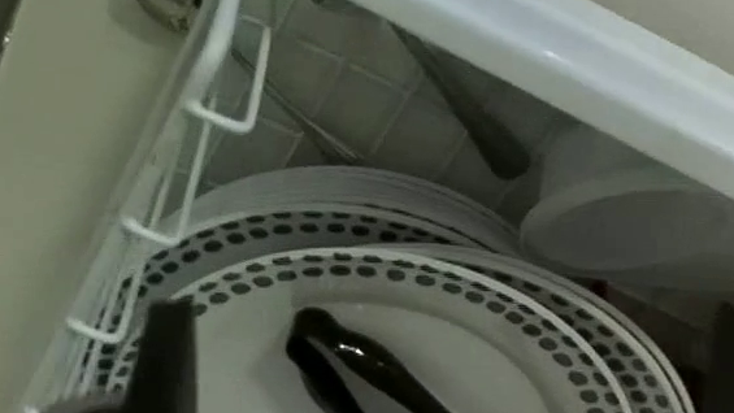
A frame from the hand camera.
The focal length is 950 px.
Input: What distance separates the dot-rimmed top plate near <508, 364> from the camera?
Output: 44.9 cm.
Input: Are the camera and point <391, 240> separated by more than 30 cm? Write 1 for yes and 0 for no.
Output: 1
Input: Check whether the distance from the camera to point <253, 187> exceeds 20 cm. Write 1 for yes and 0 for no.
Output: 1
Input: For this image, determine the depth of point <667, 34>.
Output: 44.3 cm.
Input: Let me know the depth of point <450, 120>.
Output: 46.7 cm.
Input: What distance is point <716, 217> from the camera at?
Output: 44.6 cm.
